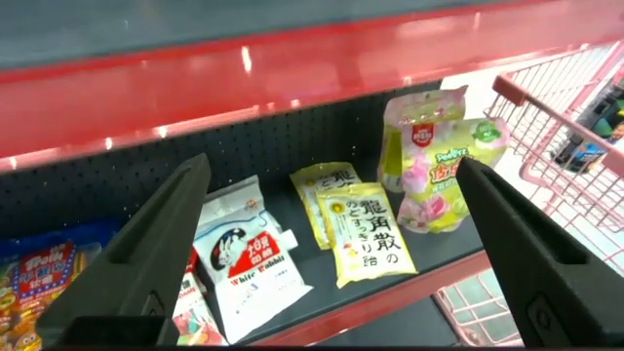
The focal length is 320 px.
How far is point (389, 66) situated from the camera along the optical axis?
189 millimetres

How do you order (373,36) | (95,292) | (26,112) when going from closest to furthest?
(95,292) → (26,112) → (373,36)

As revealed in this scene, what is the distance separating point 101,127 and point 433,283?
54.0 centimetres

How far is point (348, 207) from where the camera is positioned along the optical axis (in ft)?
1.911

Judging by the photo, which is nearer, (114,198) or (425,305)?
(114,198)

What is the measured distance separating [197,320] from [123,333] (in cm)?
43.8

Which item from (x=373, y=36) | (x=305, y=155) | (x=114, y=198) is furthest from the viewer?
(x=305, y=155)

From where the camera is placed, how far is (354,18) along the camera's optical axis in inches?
6.89

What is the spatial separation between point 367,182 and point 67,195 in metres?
0.524

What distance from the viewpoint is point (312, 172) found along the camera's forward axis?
65.9 cm

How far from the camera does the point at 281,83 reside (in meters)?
0.171

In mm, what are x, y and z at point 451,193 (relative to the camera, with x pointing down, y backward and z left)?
(20, -529, -231)

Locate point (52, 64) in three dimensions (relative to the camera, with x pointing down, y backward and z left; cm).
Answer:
(-5.1, -13.9, 11.4)

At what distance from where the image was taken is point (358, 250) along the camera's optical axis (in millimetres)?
520

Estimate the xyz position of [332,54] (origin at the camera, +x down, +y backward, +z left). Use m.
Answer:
(-0.070, -0.175, -0.011)

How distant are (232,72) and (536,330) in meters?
0.157

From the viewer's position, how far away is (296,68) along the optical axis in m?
0.172

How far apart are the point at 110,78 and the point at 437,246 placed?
1.773ft

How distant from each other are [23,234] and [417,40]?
25.62 inches

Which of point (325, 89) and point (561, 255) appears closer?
point (561, 255)

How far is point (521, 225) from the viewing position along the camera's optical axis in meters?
0.092

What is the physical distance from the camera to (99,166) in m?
0.498

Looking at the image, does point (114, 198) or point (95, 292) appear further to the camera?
point (114, 198)
